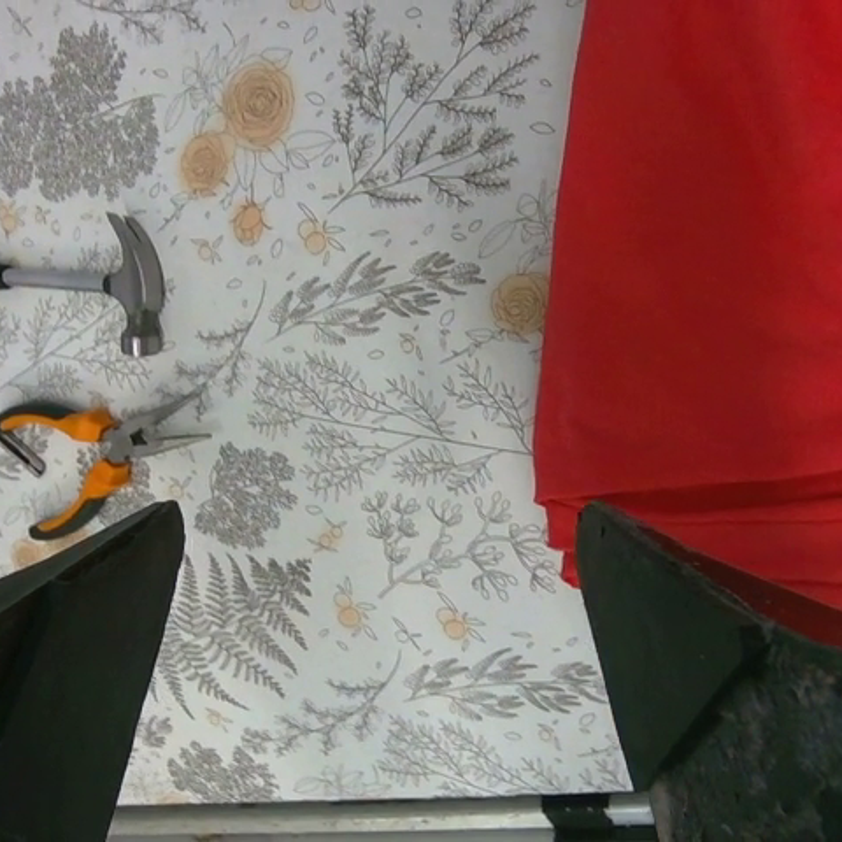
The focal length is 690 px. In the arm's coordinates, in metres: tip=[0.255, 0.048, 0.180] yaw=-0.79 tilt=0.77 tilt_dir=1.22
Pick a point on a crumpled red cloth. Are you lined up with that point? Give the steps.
Crumpled red cloth: at (760, 264)
Going straight down, the gripper lands at: (529, 400)
Offset right in the image ≈ 0.085 m
Offset up in the image ≈ 0.056 m
Image right, in the arm's axes = (cos(yaw), sin(yaw)) = (cos(-0.79), sin(-0.79)) = (0.704, -0.710)
Image up, in the arm's axes = (-sin(yaw), cos(yaw)) = (0.710, 0.704)
Move = offset right × image right + offset up × image up = 0.085 × (0.704, -0.710) + 0.056 × (0.710, 0.704) = (0.100, -0.021) m
Target = tip + move = (0.255, 0.048) + (0.100, -0.021) = (0.355, 0.027) m
Length of the move = √(0.100² + (-0.021)²) = 0.102 m
Lined up (within 0.02 m)? 0.102 ≥ 0.02, so no
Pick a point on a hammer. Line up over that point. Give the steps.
Hammer: at (41, 278)
Going straight down, the gripper lands at: (529, 400)
Offset right in the image ≈ -0.273 m
Offset up in the image ≈ 0.057 m
Image right, in the arm's axes = (cos(yaw), sin(yaw)) = (cos(-0.79), sin(-0.79)) = (0.704, -0.710)
Image up, in the arm's axes = (-sin(yaw), cos(yaw)) = (0.710, 0.704)
Move = offset right × image right + offset up × image up = -0.273 × (0.704, -0.710) + 0.057 × (0.710, 0.704) = (-0.152, 0.234) m
Target = tip + move = (0.255, 0.048) + (-0.152, 0.234) = (0.103, 0.282) m
Length of the move = √((-0.152)² + 0.234²) = 0.279 m
Lined up before moving (within 0.02 m)? 0.279 ≥ 0.02, so no
